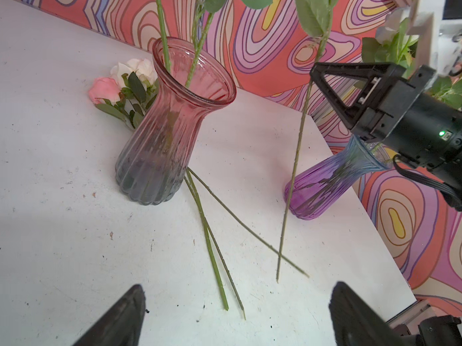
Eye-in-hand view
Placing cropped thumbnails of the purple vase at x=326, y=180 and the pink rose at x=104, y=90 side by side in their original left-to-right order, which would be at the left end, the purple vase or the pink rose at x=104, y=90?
the pink rose
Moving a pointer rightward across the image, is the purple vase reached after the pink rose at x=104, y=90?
yes
